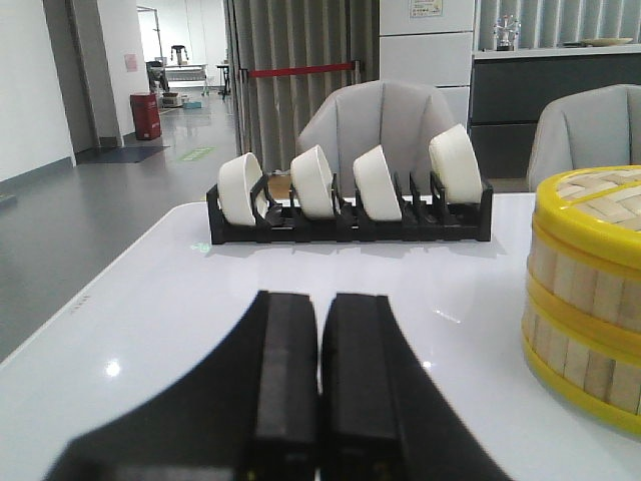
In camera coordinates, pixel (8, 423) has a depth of 39 centimetres.
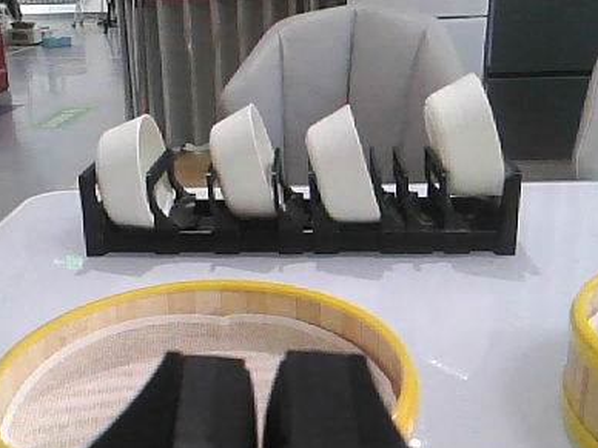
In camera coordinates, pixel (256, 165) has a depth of 70 centimetres.
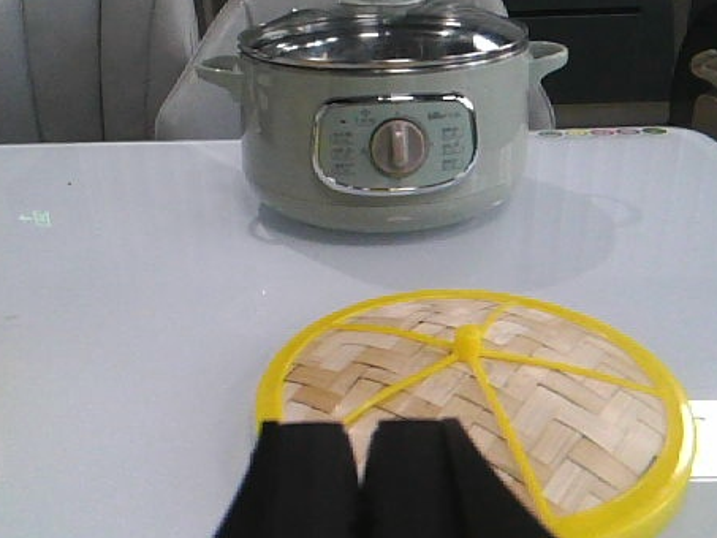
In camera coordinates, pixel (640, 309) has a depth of 52 centimetres.
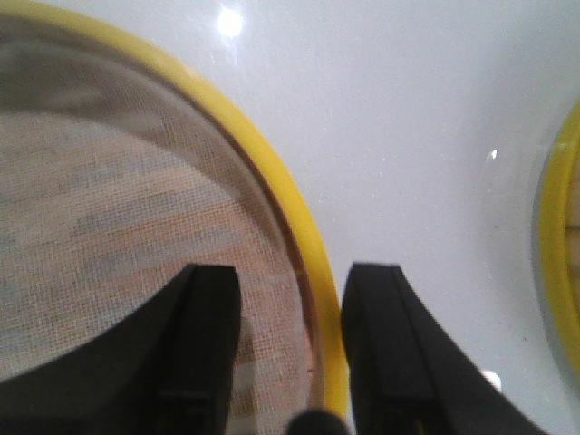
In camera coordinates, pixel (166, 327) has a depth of 8 centimetres.
